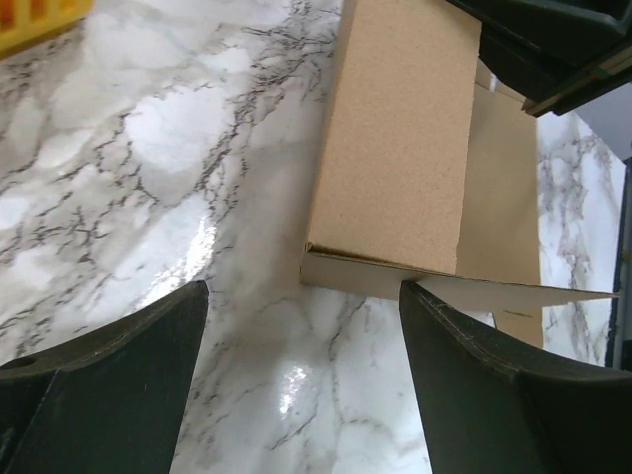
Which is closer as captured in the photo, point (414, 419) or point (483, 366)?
point (483, 366)

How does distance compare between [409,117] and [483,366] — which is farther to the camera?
[409,117]

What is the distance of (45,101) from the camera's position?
0.181 meters

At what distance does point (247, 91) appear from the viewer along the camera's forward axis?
23.9 cm

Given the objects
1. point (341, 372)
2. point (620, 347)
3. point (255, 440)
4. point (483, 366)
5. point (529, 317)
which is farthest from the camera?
point (620, 347)

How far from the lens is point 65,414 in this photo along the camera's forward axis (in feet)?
0.219

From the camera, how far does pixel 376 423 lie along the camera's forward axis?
0.195 metres

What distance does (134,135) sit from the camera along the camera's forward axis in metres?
0.195

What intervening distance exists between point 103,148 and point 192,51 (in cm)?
8.6

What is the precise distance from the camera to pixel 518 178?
1.068 ft

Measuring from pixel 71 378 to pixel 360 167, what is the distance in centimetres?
9.4

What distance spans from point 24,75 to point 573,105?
0.823 feet

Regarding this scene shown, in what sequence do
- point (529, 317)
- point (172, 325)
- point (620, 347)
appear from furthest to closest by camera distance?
point (620, 347), point (529, 317), point (172, 325)

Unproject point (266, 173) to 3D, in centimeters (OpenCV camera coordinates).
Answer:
(-2.8, -3.6, 22.2)

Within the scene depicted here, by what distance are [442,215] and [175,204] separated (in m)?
0.127

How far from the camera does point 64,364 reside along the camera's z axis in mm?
73

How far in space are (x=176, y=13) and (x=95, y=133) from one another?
4.02 inches

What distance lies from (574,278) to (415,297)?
272mm

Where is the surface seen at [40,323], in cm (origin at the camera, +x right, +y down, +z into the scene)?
(-10.6, 3.3, 14.9)

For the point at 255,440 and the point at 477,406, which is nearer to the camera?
the point at 477,406

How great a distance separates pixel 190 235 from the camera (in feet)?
0.619

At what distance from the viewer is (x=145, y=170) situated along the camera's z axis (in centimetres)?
19.1

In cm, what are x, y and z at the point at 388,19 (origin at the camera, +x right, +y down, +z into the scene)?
(2.6, -7.8, 13.9)
